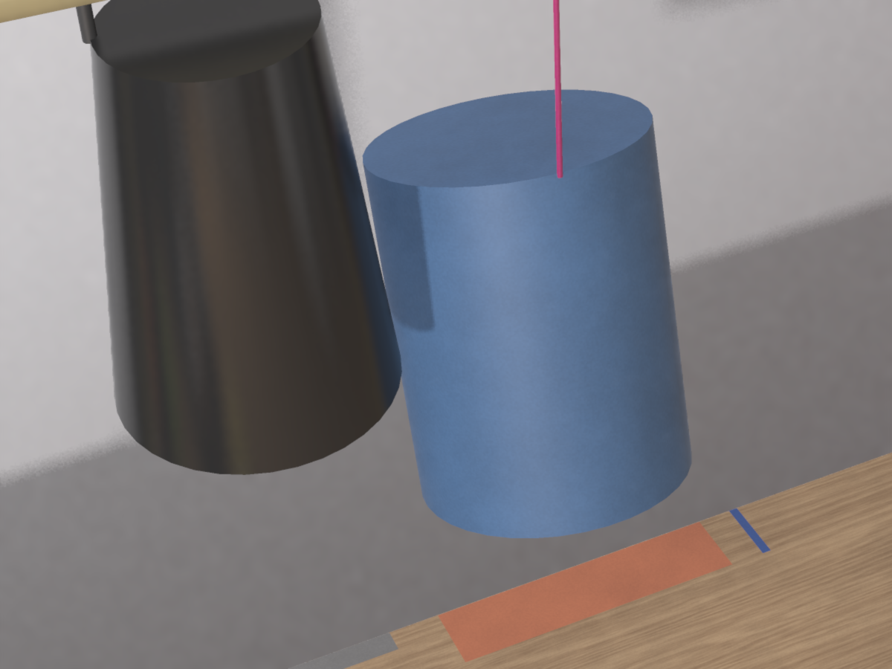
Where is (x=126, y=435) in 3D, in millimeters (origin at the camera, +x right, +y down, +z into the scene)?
(-181, 57, 1094)

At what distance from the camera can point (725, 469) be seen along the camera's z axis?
1323mm

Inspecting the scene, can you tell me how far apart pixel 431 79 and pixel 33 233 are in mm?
225

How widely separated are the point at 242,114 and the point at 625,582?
394mm

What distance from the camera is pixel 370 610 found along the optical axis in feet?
4.134

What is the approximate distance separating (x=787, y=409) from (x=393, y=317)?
0.819m

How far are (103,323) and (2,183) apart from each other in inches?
4.28

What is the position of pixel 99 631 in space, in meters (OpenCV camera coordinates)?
(-0.210, 0.180, 1.173)

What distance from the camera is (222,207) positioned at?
424mm

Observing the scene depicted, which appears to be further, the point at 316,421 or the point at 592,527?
the point at 592,527

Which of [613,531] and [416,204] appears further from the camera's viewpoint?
[613,531]

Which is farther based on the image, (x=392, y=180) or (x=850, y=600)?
(x=850, y=600)

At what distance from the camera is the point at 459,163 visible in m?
0.511

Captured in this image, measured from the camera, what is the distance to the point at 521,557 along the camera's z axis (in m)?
1.290

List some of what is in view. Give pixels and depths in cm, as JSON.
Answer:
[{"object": "mug", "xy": [533, 311], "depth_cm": 50.4}]

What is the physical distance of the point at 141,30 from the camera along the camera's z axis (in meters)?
0.426

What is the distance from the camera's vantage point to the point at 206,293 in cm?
43.6

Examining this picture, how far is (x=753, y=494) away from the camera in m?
1.351
